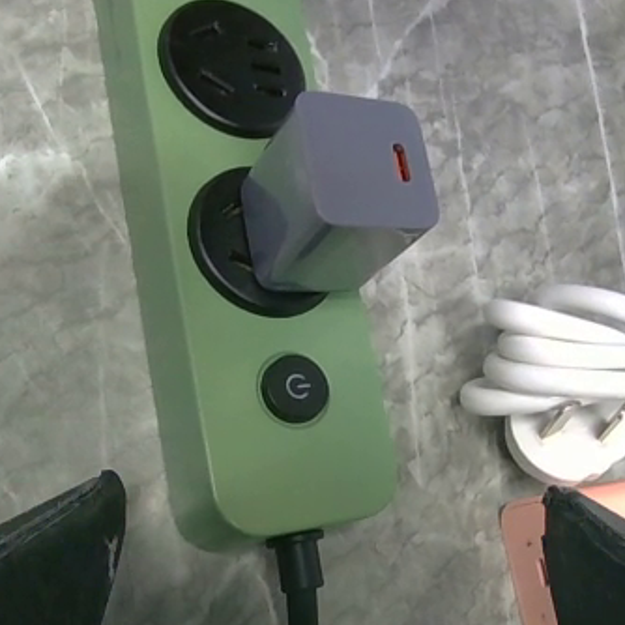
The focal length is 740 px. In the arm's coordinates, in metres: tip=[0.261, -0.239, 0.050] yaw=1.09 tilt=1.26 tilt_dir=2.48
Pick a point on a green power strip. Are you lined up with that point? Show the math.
Green power strip: pixel (253, 478)
Going straight down, the gripper lands at: (308, 508)
Gap right in the picture ≈ -0.013 m
Gap up in the picture ≈ 0.006 m
Picture right, in the arm's axes = (cos(yaw), sin(yaw)) = (cos(1.09), sin(1.09)) = (0.462, 0.887)
Picture up, in the arm's axes = (-sin(yaw), cos(yaw)) = (-0.887, 0.462)
Move = gap right × picture right + gap up × picture up = -0.013 × (0.462, 0.887) + 0.006 × (-0.887, 0.462) = (-0.011, -0.009) m
Goal = tip + move = (0.261, -0.239) + (-0.011, -0.009) = (0.250, -0.248) m
Distance to move = √((-0.011)² + (-0.009)²) = 0.014 m
Lined up (within 0.02 m)? 0.014 < 0.02, so yes
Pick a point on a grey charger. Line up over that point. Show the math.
Grey charger: pixel (339, 197)
Going straight down, the gripper lands at: (308, 508)
Gap right in the picture ≈ -0.015 m, ignoring height (the point only appears right of the landing spot because of the viewpoint)
Gap up in the picture ≈ 0.050 m
Picture right, in the arm's axes = (cos(yaw), sin(yaw)) = (cos(1.09), sin(1.09)) = (0.462, 0.887)
Picture up, in the arm's axes = (-sin(yaw), cos(yaw)) = (-0.887, 0.462)
Move = gap right × picture right + gap up × picture up = -0.015 × (0.462, 0.887) + 0.050 × (-0.887, 0.462) = (-0.051, 0.010) m
Goal = tip + move = (0.261, -0.239) + (-0.051, 0.010) = (0.210, -0.229) m
Distance to move = √((-0.051)² + 0.010²) = 0.052 m
Lined up already (within 0.02 m)? 0.052 ≥ 0.02, so no
